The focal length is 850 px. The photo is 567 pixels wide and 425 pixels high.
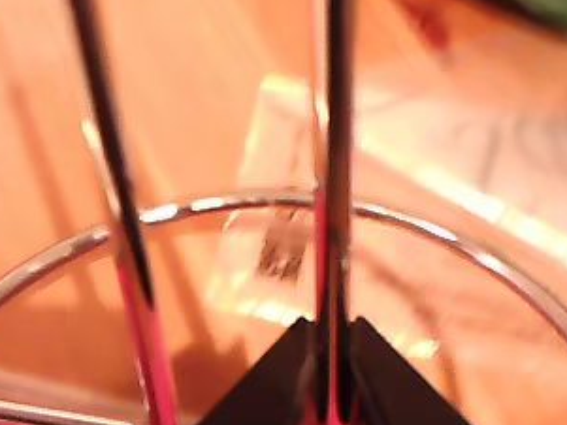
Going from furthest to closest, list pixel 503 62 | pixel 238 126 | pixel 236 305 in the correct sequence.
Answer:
pixel 503 62 > pixel 238 126 > pixel 236 305

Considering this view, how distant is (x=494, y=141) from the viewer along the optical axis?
25.2cm

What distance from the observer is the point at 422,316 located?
22.8 cm

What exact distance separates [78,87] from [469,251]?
117 millimetres

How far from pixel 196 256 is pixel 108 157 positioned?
3.6 cm

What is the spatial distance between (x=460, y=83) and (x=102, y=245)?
0.387 ft

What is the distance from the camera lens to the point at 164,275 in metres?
0.221

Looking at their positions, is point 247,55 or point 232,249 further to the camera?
point 247,55

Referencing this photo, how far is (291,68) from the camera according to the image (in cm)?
25.2

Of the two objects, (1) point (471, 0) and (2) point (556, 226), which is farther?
(1) point (471, 0)

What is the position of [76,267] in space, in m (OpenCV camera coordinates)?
(-0.052, 0.014, 0.218)

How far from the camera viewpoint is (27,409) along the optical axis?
20.1 cm

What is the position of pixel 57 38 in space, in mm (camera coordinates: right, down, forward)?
(-64, -50, 243)

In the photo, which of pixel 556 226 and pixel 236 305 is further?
pixel 556 226

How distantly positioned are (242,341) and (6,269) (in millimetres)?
61

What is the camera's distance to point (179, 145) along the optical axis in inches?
9.30

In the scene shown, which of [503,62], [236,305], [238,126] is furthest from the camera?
[503,62]

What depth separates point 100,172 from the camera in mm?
227

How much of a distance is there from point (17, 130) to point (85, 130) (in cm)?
1.8

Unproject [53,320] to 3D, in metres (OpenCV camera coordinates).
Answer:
(-0.056, 0.026, 0.212)

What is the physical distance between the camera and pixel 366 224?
0.235 metres

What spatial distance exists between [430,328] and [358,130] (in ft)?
0.197

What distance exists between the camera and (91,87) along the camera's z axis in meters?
0.234
